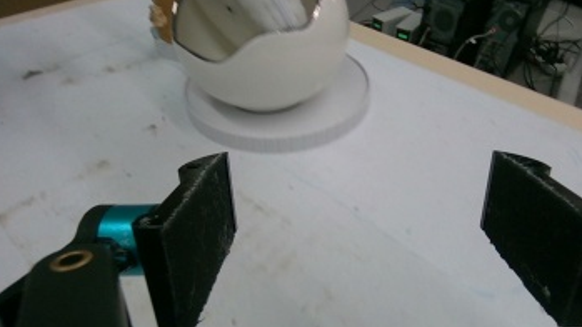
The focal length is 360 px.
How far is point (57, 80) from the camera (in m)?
0.352
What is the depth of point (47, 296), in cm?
5.9
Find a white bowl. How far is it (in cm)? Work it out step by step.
Location: (260, 70)
Endpoints: (177, 53), (344, 53)
Apparent span = 344 - 177 = 167 px
True span ≈ 12.2 cm
Distance from the camera = focal length * true span / apparent span = 360 * 12.2 / 167 = 26.3 cm
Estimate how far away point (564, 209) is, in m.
0.077
